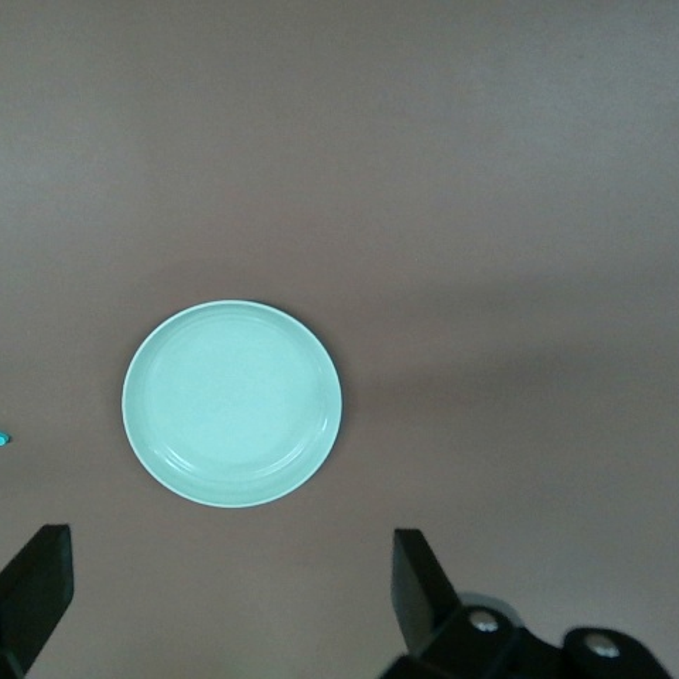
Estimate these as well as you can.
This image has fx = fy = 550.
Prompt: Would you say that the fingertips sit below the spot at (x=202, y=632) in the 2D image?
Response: No.

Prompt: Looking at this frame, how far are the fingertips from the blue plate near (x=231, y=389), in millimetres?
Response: 353 millimetres.

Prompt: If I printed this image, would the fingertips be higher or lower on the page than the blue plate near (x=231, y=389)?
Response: Lower.

